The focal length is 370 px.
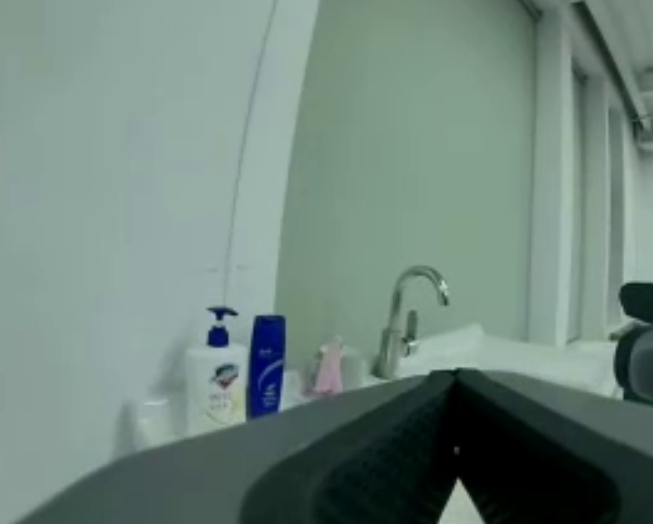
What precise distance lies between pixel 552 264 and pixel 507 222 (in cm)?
40.8

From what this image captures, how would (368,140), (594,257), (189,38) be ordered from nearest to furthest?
(189,38) → (368,140) → (594,257)

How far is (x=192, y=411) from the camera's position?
0.55 meters

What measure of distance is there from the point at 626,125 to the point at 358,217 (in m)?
3.74

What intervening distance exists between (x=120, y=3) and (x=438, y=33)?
1090mm

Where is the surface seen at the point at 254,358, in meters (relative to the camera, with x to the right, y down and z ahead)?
(-0.114, 0.151, 0.618)

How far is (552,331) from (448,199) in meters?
1.04

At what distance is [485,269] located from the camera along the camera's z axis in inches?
57.72

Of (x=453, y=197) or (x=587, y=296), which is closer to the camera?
(x=453, y=197)

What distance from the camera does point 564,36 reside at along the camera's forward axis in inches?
64.26

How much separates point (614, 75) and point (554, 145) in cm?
184.1

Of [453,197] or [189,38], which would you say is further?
[453,197]

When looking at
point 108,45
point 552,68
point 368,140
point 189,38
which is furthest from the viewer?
point 552,68

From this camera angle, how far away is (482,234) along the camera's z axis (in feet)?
4.71

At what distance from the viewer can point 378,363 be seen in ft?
2.71

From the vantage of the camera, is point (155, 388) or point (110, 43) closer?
point (110, 43)

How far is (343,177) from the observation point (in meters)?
0.97

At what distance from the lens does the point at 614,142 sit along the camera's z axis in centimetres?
270.1

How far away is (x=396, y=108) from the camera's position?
1.06 metres

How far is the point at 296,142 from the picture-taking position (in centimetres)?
86.6

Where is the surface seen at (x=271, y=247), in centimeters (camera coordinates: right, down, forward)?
(-9.7, -2.5, 69.4)

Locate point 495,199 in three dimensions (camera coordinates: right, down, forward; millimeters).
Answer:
(722, -255, 1492)

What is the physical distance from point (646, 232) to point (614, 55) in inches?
94.04
